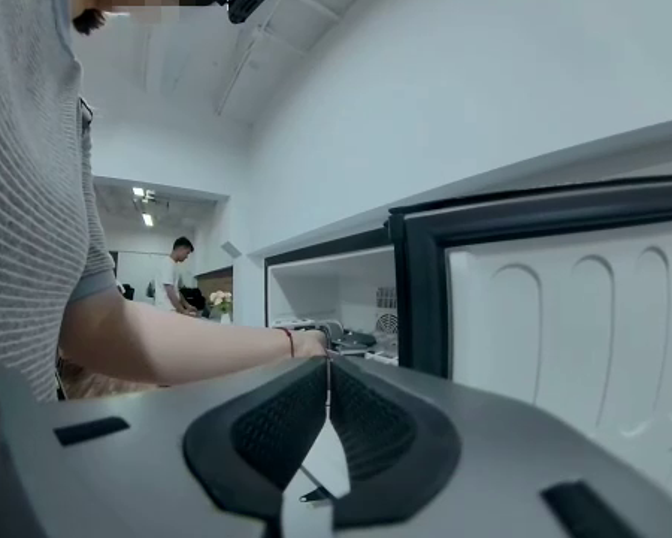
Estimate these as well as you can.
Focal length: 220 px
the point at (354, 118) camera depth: 39.8 inches
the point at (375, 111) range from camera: 35.6 inches
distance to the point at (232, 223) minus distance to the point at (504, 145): 64.4 inches
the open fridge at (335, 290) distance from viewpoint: 24.2 inches
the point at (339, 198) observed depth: 44.1 inches
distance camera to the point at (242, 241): 87.9 inches
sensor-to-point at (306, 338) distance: 11.3 inches
